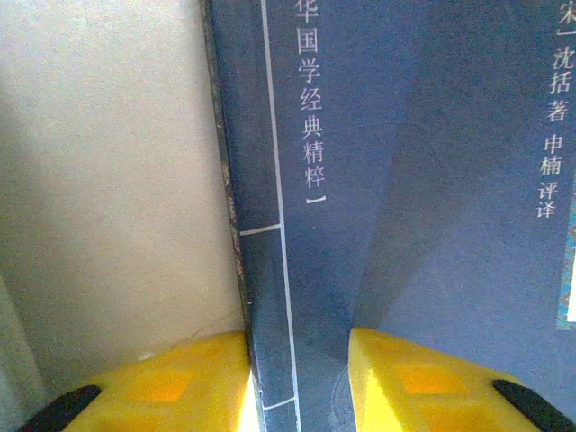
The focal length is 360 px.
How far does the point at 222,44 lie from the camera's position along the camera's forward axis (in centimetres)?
6.4

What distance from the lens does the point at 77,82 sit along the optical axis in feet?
0.194

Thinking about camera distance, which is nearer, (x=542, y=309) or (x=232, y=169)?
(x=232, y=169)

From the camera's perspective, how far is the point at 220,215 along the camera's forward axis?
0.075 metres

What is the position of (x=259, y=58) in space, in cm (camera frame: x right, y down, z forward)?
(-0.5, -3.0, 6.7)

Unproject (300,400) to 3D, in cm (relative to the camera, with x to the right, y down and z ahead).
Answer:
(0.3, 4.8, 9.0)

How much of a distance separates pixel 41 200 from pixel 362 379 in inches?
2.87

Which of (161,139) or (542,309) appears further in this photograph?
(542,309)

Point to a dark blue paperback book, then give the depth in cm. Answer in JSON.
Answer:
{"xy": [432, 225], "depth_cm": 8.7}

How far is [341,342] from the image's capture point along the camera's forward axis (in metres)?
0.089

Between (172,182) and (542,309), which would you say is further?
(542,309)

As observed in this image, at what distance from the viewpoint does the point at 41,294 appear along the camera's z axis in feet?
0.218

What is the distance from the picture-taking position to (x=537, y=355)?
11.1cm

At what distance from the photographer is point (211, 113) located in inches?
2.71

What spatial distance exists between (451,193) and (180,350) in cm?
7.3

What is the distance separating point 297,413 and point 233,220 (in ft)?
0.181

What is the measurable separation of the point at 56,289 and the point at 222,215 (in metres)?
0.035

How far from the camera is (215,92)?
6.7 cm
